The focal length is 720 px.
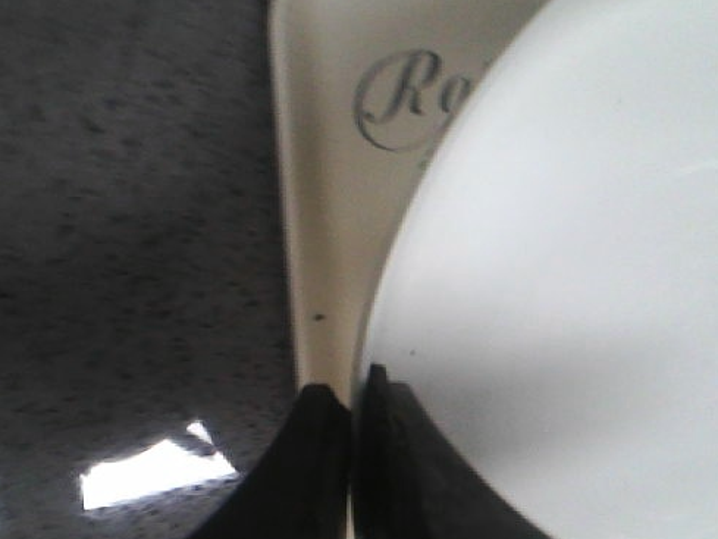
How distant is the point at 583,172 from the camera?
132mm

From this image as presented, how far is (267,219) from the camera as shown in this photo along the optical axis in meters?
0.21

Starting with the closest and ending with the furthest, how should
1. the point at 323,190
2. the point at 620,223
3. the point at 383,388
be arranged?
the point at 383,388 < the point at 620,223 < the point at 323,190

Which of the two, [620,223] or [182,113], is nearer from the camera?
[620,223]

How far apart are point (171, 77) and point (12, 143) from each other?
0.05m

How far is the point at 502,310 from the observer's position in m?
0.13

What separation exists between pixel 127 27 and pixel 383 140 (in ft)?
0.26

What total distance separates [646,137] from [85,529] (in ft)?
0.56

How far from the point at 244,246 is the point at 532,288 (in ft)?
0.34

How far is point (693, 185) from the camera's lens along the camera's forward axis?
0.14 meters

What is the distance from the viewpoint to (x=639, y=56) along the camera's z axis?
5.16 inches

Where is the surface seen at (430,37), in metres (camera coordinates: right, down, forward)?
(0.023, -0.074, 0.230)

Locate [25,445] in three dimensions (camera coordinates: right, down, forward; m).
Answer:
(-0.088, 0.046, 0.190)

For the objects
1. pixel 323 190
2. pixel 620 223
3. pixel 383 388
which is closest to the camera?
pixel 383 388

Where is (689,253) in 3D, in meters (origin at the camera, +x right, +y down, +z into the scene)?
(0.066, -0.003, 0.146)

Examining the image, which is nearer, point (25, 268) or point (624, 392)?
point (624, 392)

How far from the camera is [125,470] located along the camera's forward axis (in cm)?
19.9

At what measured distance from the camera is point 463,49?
0.23 meters

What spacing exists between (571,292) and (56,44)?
5.92 inches

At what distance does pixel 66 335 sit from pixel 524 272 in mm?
127

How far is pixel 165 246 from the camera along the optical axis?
0.20m

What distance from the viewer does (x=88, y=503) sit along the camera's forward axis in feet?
0.64

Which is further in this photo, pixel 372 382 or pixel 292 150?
pixel 292 150
